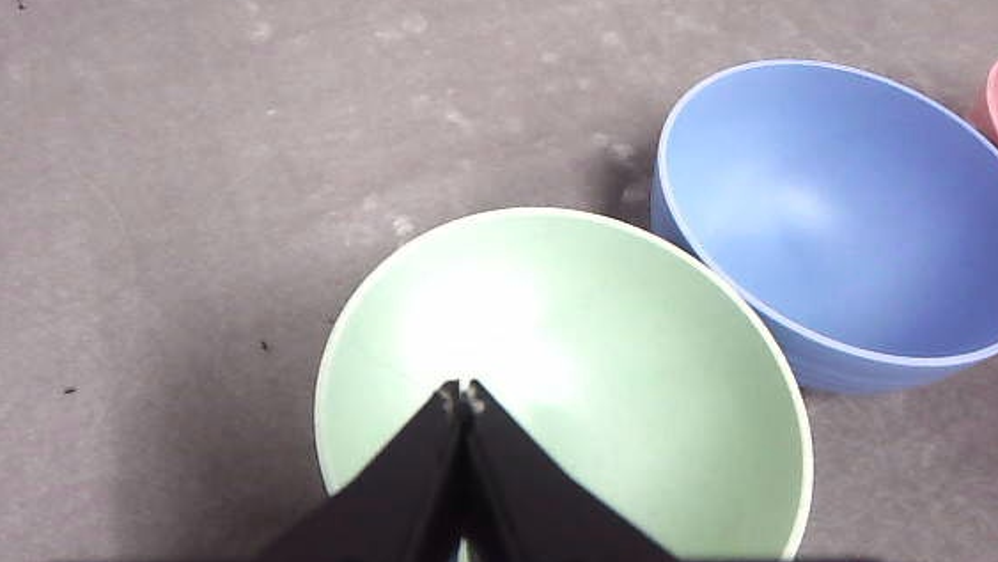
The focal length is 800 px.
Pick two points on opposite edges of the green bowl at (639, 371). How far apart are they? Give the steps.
Real size ≈ 14.7 cm
Opposite edges: (334, 329), (805, 416)
Size in pixels = √((805 − 334)² + (416 − 329)²) = 479 px
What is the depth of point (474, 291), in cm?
30.3
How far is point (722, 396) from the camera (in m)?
0.28
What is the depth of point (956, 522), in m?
0.31
